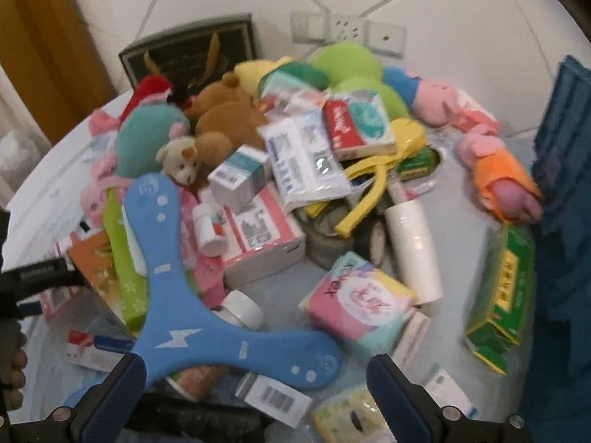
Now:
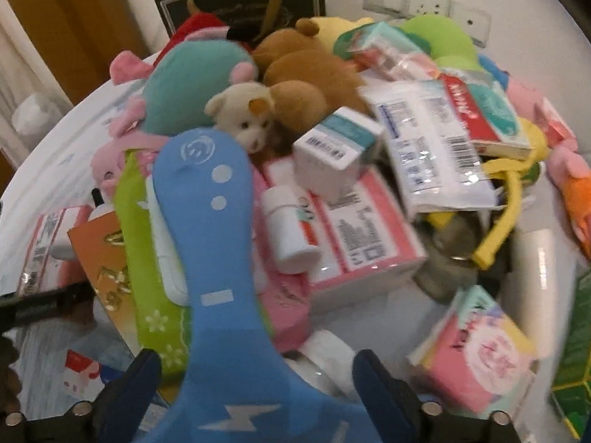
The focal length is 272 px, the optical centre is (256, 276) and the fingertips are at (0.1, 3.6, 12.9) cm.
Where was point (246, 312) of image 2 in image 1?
[178, 276]
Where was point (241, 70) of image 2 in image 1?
[176, 129]
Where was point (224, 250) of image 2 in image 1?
[165, 242]
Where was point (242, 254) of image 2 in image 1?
[174, 244]
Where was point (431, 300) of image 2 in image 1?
[322, 270]
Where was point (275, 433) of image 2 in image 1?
[200, 348]
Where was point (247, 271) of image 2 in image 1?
[178, 253]
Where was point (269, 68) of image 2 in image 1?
[198, 121]
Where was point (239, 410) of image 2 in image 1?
[177, 333]
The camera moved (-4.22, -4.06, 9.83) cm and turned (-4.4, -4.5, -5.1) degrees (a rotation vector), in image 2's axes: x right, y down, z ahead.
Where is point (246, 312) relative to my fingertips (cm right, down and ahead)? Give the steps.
In image 1: (178, 276)
Lens distortion: small
With the camera's turn undone = (178, 276) rotated by (4.4, 4.5, 5.1) degrees = (202, 249)
Parallax in y = 249 - 312 = -63 px
Pixels from centre = 249 - 276 = -27 px
Depth = (focal length * move down - pixels from centre * move ahead) / parallax = (272 * (-4.06) - (-27) * 9.83) / (-63) = (-1104.32 - (-265.41)) / (-63) = -838.91 / (-63) = 13.3 cm
Right of the camera = (x - centre x) * depth / focal length = (246 - 256) * 13.3 / 272 = -0.5 cm
Down from the camera = (y - centre y) * depth / focal length = (312 - 276) * 13.3 / 272 = 1.8 cm
From the fingertips = (right, down, depth) - fingertips = (-0.5, 1.8, 13.3) - (0.1, 3.6, 12.9) = (-0.6, -1.8, 0.4) cm
Between the fingers? maybe
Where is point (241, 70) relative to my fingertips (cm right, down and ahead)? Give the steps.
In image 1: (176, 129)
Lens distortion: too large to triangulate
Estimated depth ≈ 16.0 cm
Right of the camera ≈ -1.1 cm
Down from the camera ≈ -15.4 cm
From the fingertips = (right, down, depth) - fingertips = (-1.1, -15.4, 16.0) - (0.1, 3.6, 12.9) = (-1.2, -19.0, 3.1) cm
Between the fingers? no
